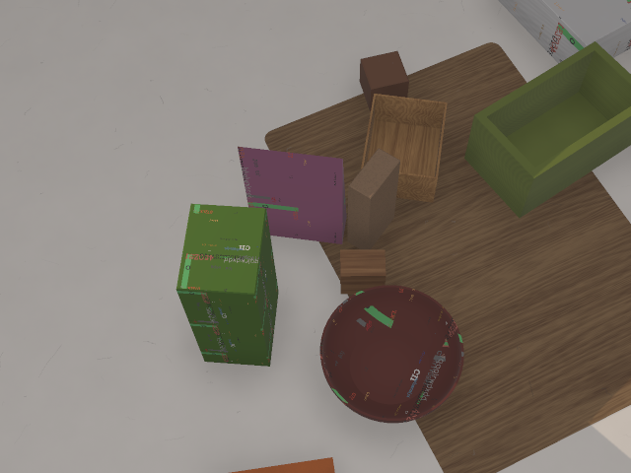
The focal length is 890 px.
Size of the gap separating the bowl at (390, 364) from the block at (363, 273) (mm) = 12
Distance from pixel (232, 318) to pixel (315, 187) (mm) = 136
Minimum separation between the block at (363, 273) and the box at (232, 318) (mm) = 56
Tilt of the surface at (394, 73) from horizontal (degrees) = 0
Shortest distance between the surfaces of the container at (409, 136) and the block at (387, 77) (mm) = 9
